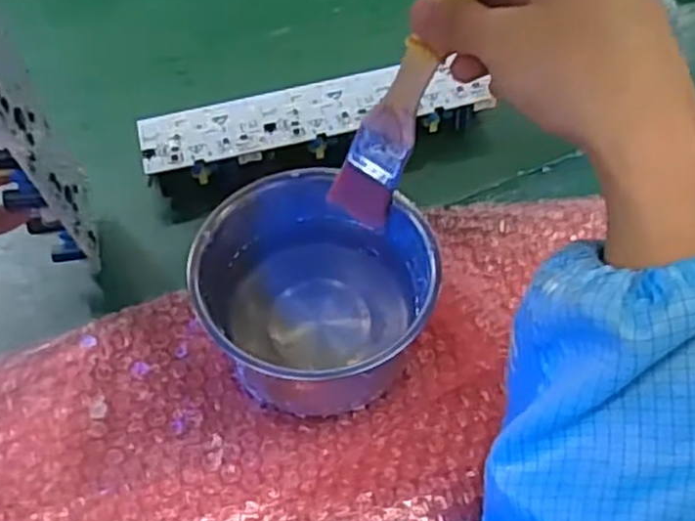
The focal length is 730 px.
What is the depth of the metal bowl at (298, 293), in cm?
39.4
